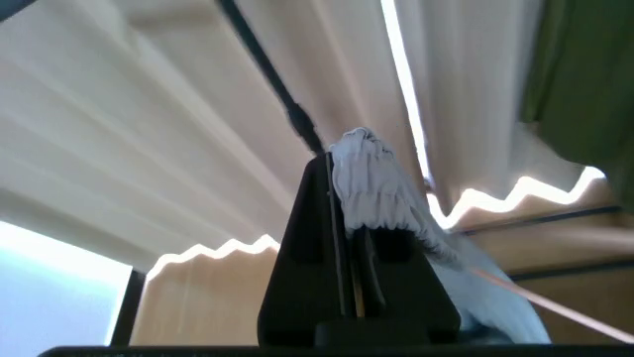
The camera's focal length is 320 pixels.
Prompt: please estimate depth for the surface at x=611, y=290
Tell me briefly.
Response: It's roughly 89 centimeters from the lens.

Prompt: how far away is the surface at x=573, y=272 from the surface at x=611, y=290
Tell me briefly.
Response: Approximately 9 centimeters.

Prompt: Any idea how far the surface at x=586, y=251 is from the surface at x=563, y=269? Tell me briefly.
Response: 9 centimeters or so.

Prompt: Find the distance between the surface at x=586, y=251 and the camera. Tell me briefly.
Response: That's 95 centimeters.

Prompt: For this image, determine the depth of the surface at x=594, y=290. Tell me briefly.
Response: About 90 centimeters from the camera.

